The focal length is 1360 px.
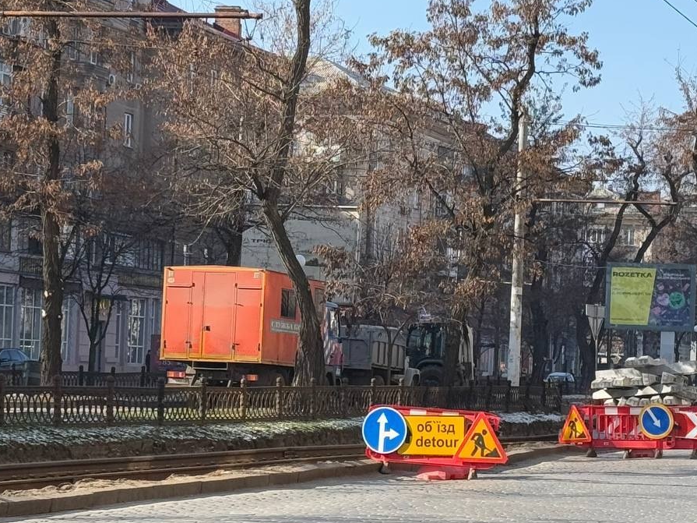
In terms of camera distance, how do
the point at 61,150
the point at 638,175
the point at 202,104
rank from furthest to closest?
1. the point at 638,175
2. the point at 61,150
3. the point at 202,104

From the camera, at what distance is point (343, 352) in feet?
128

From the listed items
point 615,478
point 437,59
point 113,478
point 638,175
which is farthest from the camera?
point 638,175

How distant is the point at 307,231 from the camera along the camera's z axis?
69.1 metres

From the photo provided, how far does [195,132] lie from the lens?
88.6 feet

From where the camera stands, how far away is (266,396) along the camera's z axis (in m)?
25.5

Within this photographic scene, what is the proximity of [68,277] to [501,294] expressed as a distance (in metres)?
26.3

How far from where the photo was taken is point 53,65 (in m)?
27.5

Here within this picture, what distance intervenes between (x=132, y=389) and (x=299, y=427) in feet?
13.2

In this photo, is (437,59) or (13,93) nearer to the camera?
(13,93)

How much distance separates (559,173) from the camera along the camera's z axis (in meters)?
34.1

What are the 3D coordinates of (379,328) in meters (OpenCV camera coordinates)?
(0.97, 2.08, 42.35)

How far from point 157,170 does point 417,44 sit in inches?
821

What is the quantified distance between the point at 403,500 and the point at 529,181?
1841 cm

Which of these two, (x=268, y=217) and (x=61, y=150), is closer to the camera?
(x=268, y=217)

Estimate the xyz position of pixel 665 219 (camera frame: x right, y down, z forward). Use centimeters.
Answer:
(1241, -164, 5362)

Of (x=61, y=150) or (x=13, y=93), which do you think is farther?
(x=61, y=150)

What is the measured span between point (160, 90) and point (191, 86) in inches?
230

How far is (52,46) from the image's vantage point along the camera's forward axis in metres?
27.2

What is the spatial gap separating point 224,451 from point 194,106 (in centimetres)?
771

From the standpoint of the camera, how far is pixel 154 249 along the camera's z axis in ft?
210

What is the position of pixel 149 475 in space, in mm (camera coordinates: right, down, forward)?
(-2706, 2918, 18443)

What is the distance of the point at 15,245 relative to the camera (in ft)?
185
